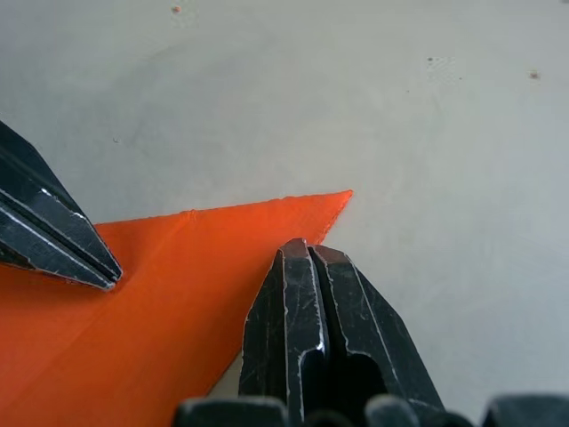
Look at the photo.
**What's the distance to the spot at (425, 134) from the camera position? Tell me briefly.**
Its depth is about 139 mm.

**Depth reading at the spot at (292, 126)? Tell me briefly.**
I'd say 138 mm.

**what's the real distance the spot at (158, 149) to the spot at (415, 221)
Tell me briefly.**
About 97 mm apart.

**Relative to the camera, is the spot at (158, 149) nearer than the spot at (89, 365)?**
No.

